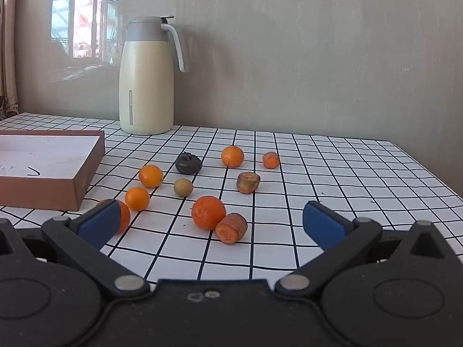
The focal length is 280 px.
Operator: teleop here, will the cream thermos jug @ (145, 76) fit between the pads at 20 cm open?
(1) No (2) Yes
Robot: 2
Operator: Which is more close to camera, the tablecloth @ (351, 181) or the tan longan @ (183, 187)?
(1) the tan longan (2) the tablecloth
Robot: 1
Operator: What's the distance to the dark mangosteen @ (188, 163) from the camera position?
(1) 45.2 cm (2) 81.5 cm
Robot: 1
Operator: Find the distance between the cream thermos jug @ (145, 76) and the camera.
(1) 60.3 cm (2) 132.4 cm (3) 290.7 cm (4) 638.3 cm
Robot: 1
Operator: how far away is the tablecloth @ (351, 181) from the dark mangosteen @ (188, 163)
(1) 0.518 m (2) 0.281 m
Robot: 2
